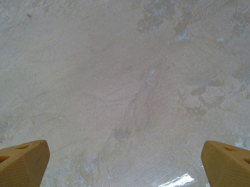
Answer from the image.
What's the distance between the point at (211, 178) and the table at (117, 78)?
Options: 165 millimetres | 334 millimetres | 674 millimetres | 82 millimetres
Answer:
165 millimetres
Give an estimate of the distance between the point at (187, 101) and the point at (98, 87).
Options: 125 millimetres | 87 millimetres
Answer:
125 millimetres
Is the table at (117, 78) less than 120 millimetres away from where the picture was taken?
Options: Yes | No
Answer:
No
